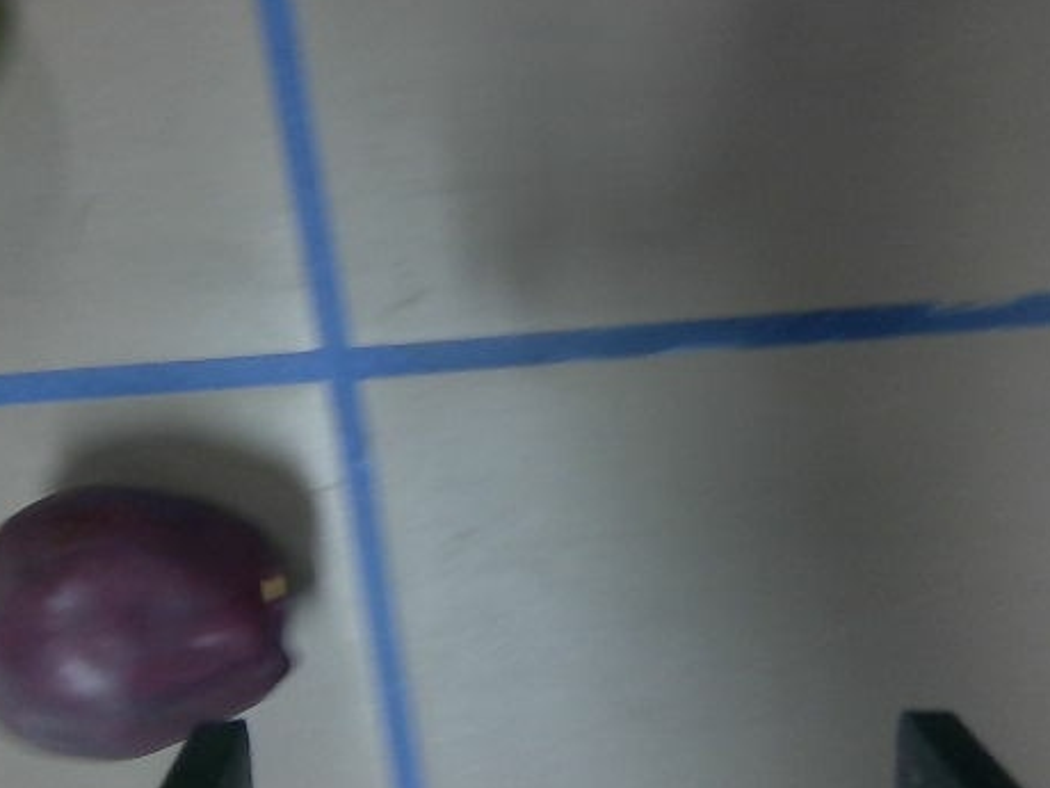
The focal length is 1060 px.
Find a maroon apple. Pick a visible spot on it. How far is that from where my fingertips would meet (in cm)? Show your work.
Where the fingertips would meet: at (567, 738), depth: about 16.0 cm
Maroon apple: at (126, 604), depth: about 27.8 cm
Ahead = object depth - fingertip depth = 27.8 - 16.0 = 11.8 cm
Right of the fingertips: about -10.7 cm
Down from the fingertips: about 0.7 cm
Straight-line distance = sqrt(ahead^2 + right^2 + down^2) = sqrt(11.8^2 + (-10.7)^2 + 0.7^2) = 15.9 cm
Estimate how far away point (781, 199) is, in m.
0.302
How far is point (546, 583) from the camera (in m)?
0.335
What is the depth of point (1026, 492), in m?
0.319
